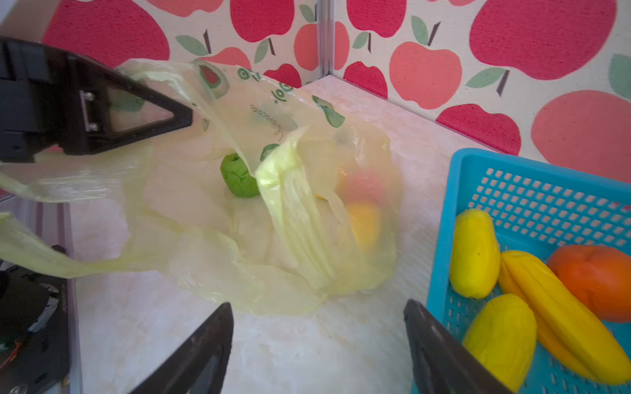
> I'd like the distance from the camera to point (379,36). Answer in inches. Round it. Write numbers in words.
Twenty-three inches.
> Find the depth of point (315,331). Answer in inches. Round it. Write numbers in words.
Ten inches.
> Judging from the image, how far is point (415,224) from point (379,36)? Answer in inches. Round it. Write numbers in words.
Nineteen inches.
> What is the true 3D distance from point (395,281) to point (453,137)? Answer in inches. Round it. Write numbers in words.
Fifteen inches.
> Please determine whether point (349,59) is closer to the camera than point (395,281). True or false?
False.
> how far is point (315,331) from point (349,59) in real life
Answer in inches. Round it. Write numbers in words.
Twenty-eight inches.
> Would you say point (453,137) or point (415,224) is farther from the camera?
Point (453,137).
